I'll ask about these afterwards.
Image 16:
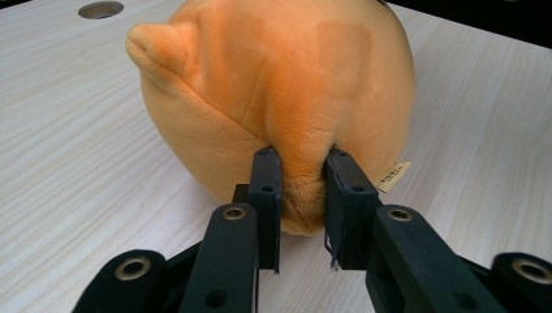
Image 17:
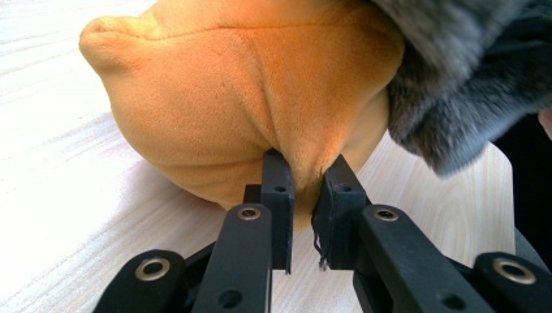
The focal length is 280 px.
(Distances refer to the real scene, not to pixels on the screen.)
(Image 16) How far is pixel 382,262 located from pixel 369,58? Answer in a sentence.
The estimated distance from pixel 369,58 to pixel 382,262 is 82 mm.

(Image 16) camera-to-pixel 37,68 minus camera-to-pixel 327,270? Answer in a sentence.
Along the optical axis, pixel 37,68 is offset behind pixel 327,270 by 105 mm.

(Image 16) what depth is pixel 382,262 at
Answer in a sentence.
Seen from the camera, pixel 382,262 lies at a depth of 69 mm.

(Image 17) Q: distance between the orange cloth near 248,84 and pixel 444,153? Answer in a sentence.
The real-world distance between the orange cloth near 248,84 and pixel 444,153 is approximately 82 mm.

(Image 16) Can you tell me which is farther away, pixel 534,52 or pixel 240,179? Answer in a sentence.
When pixel 534,52 and pixel 240,179 are compared by camera distance, the farther is pixel 534,52.

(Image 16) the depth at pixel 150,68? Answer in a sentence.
Along the camera's viewing axis, pixel 150,68 is 93 mm out.

